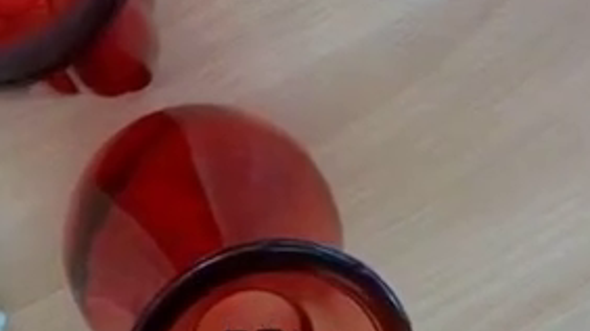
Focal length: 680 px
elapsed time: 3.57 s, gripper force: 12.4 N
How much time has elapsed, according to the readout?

The elapsed time is 3.57 s.

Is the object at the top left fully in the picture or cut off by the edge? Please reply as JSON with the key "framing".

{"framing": "cut off by the edge"}

Please report the distance between the lens and the point at (180, 200).

Approx. 15.0 cm.

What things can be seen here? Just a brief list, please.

Red glassy objects with dark rims, pale wood-look surface

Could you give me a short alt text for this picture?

Red translucent objects on a pale wooden surface

